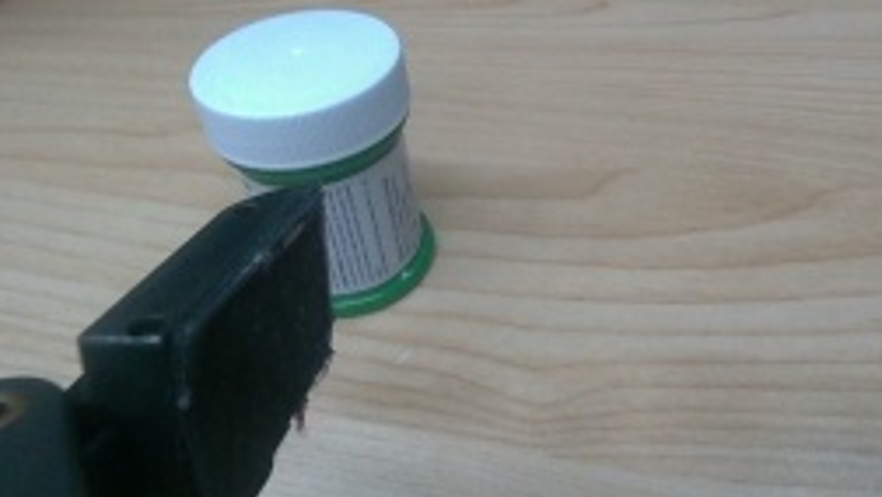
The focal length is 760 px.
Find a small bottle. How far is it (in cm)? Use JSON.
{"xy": [299, 82], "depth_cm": 13.9}
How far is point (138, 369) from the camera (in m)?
0.062
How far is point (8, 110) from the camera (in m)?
0.238
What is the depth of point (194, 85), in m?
0.141
